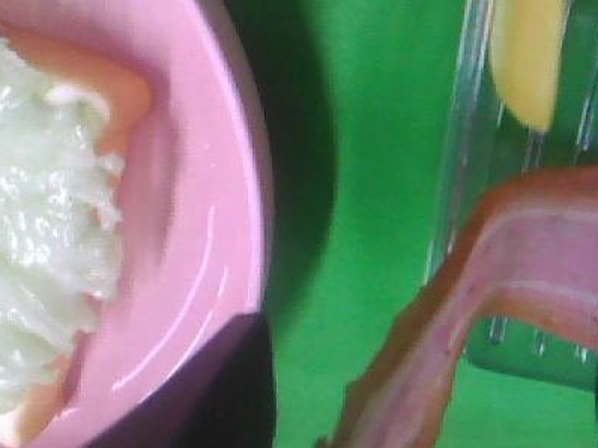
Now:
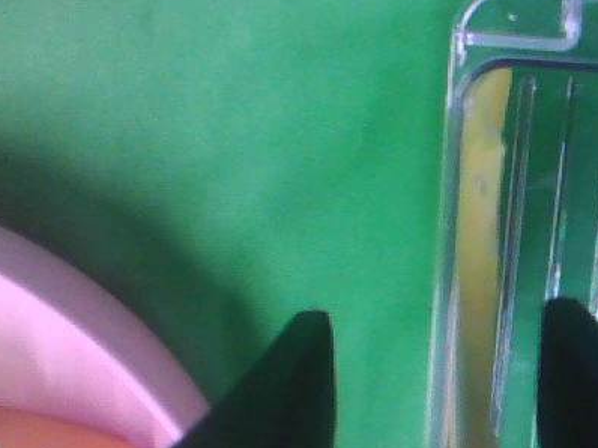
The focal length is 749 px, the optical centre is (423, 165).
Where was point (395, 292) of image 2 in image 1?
out of view
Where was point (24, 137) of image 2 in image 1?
out of view
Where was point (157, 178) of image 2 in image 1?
out of view
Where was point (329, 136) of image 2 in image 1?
out of view
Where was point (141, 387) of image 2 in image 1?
out of view
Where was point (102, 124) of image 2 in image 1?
out of view
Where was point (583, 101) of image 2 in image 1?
out of view
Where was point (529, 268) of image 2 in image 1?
out of view
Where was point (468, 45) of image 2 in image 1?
out of view
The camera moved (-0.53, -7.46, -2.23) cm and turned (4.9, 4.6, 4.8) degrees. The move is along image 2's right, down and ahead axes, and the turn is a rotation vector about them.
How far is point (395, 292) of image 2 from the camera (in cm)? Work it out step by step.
In image 1: out of view, so can't triangulate
Depth ≈ 19.6 cm
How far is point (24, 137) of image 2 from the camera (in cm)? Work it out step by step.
In image 1: out of view, so can't triangulate
Depth ≈ 19.1 cm
